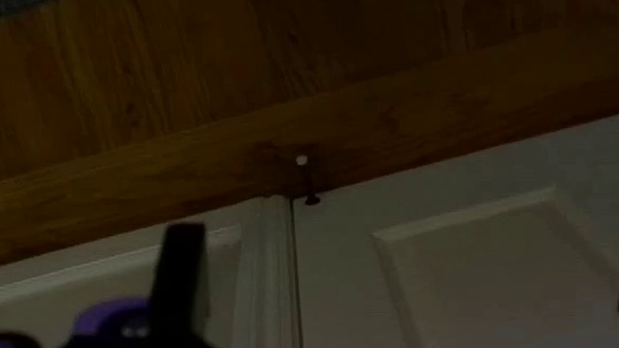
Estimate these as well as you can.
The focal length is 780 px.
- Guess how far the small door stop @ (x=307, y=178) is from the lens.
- about 120.8 cm
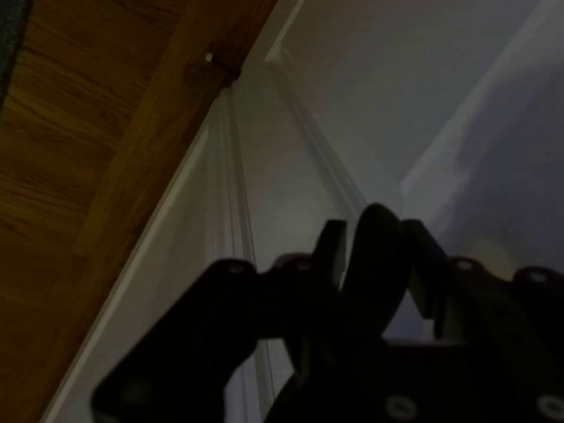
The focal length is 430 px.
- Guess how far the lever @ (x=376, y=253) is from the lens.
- about 15.4 cm
